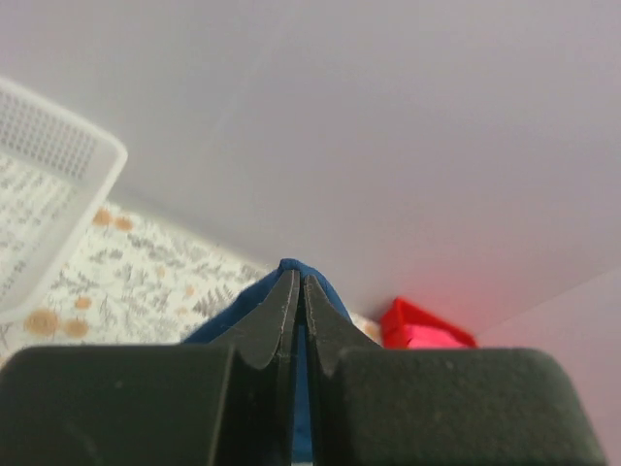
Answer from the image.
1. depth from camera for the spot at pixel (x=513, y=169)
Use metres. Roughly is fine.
0.64 m
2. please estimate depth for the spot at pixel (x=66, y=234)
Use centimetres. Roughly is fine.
53 cm
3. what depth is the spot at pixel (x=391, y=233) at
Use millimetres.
749 mm
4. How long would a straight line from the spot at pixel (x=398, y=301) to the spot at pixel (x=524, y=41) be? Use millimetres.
561 mm
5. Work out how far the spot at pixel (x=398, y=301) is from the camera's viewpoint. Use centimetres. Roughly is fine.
88 cm
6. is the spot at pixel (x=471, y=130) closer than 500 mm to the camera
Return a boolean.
false
